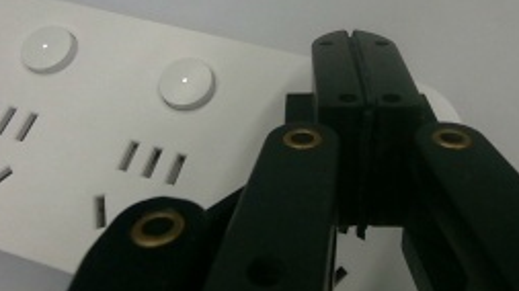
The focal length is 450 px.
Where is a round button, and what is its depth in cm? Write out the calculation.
Position in the image: (185, 85)
Edges: (162, 97), (211, 72)
Apparent size = √((211 − 162)² + (97 − 72)²) = 55 px
Actual size ≈ 1.4 cm
Depth = focal length × actual size ÷ apparent size = 450 × 1.4 ÷ 55 = 11.5 cm
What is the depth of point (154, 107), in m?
0.118
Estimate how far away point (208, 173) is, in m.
0.109
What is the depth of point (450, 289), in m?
0.067
